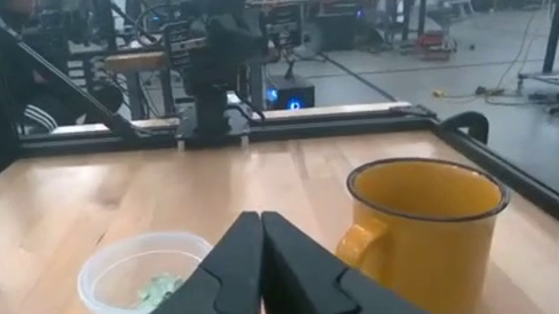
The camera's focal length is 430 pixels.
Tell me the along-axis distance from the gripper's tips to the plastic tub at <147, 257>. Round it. 22 centimeters
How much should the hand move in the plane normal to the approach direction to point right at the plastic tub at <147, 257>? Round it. 8 centimeters to the left and 15 centimeters down
